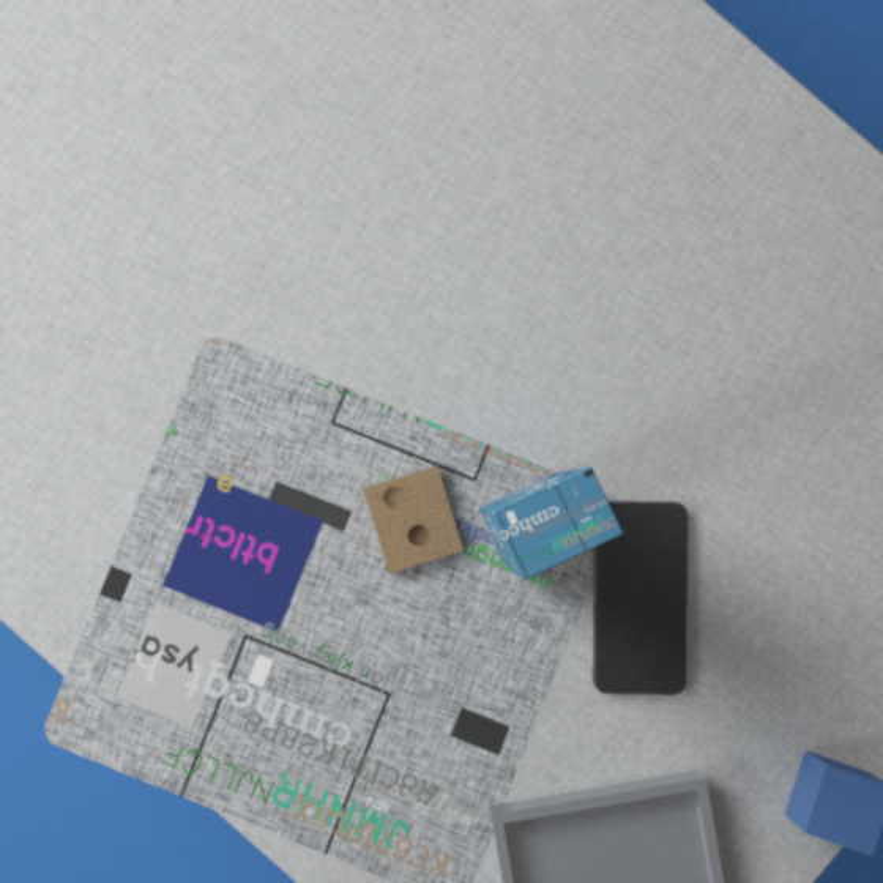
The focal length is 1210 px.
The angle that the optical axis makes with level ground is 87 degrees.
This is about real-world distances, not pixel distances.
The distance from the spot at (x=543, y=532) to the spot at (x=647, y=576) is 22.9 centimeters.
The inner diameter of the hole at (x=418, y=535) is 1.6 centimeters.
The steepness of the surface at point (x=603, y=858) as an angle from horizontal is 0 degrees.
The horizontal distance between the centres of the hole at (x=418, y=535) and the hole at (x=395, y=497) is 3.3 centimeters.
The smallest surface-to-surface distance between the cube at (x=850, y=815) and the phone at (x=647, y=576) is 10.2 centimeters.
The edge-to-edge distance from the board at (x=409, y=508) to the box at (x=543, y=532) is 1.9 centimeters.
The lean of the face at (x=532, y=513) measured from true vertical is 90 degrees.
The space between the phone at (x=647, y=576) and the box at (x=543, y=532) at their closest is 1.1 centimeters.
